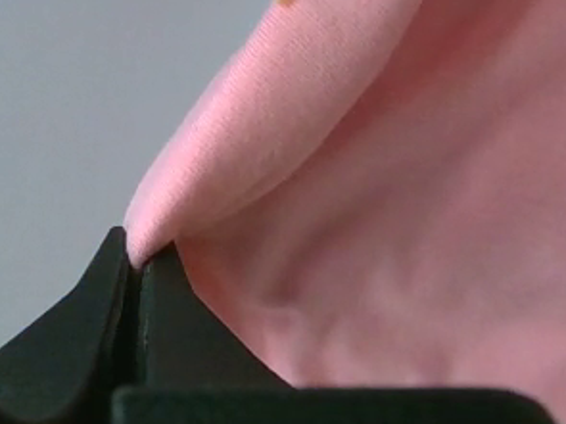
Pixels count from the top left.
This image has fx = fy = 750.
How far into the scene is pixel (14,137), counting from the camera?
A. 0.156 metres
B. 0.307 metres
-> B
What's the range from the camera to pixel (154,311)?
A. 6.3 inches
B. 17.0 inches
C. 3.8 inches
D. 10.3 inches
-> C
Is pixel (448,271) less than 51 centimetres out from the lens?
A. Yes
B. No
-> A
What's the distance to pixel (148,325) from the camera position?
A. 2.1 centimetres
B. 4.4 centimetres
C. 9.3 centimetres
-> C
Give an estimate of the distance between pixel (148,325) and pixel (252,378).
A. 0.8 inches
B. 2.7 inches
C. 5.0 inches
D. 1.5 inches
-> A
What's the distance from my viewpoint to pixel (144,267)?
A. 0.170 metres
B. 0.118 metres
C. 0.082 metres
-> B
